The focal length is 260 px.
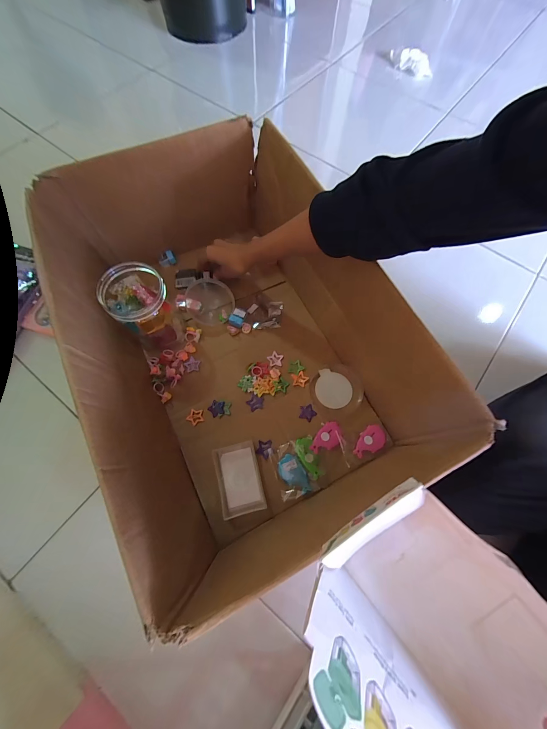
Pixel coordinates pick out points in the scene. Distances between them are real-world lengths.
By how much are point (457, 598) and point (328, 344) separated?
13.90 inches

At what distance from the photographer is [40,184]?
14.08 inches

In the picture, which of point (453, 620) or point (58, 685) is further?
point (58, 685)

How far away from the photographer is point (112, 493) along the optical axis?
9.19 inches

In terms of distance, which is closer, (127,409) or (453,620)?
(453,620)

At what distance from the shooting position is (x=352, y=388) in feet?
1.492

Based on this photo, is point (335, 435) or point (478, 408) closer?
point (478, 408)

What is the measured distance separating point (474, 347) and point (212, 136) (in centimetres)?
56.0

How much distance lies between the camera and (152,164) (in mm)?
409

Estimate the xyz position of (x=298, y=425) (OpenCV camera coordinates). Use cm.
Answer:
(4.2, 10.2, 43.9)

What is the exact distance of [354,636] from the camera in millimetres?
164

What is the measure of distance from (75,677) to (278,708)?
9.97 inches

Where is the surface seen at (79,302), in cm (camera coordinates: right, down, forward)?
(-26.6, -8.5, 36.2)

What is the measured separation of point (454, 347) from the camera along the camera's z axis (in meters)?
0.477

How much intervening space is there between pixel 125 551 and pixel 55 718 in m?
0.274

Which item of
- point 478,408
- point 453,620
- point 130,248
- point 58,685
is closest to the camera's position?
point 453,620

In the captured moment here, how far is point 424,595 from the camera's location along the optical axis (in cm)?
20.3

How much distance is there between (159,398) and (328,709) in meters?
0.403

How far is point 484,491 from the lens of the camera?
0.301 m

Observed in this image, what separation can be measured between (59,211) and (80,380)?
0.954 ft

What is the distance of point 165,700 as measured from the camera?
32.1 centimetres

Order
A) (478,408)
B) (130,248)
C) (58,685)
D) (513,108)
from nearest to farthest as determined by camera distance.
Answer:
(513,108) → (478,408) → (58,685) → (130,248)

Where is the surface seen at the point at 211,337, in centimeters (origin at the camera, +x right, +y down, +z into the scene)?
(-11.7, -5.2, 49.8)
